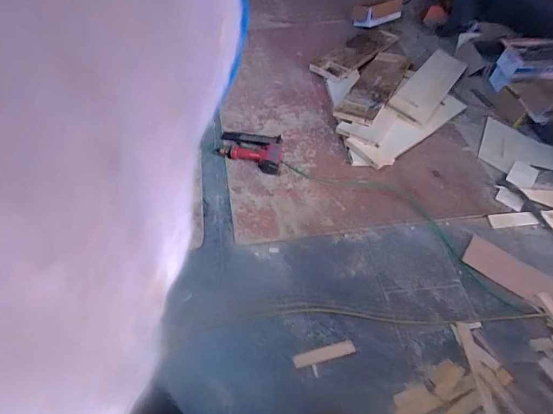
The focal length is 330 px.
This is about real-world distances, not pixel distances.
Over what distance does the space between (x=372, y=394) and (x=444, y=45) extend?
2039 mm

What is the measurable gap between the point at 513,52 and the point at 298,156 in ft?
4.080

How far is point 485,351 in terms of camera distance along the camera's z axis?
118.7 centimetres

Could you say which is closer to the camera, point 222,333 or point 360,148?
point 222,333

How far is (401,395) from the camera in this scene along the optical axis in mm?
1111

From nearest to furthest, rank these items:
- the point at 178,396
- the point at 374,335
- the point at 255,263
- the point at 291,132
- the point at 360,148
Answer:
the point at 178,396 < the point at 374,335 < the point at 255,263 < the point at 360,148 < the point at 291,132

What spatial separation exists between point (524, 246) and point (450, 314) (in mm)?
466

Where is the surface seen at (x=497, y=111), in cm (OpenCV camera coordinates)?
(113.0, -49.5, 180.9)

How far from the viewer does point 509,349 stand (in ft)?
3.891

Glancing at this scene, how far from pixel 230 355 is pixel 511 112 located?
1.766m

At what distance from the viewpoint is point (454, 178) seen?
158.6cm

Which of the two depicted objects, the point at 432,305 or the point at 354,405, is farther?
the point at 432,305

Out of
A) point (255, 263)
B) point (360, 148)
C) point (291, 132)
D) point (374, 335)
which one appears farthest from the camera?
point (291, 132)

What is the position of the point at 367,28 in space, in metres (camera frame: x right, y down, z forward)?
(0.596, -1.188, 2.251)

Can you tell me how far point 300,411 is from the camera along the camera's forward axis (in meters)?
1.077

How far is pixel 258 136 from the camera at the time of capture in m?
1.680

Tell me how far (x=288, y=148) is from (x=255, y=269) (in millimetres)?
646

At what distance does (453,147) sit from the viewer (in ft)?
5.548

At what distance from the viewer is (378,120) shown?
1.611m

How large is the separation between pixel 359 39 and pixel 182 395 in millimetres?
2319

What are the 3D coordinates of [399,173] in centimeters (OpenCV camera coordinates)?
(55.1, -15.2, 155.5)

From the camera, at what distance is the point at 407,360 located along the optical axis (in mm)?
1167
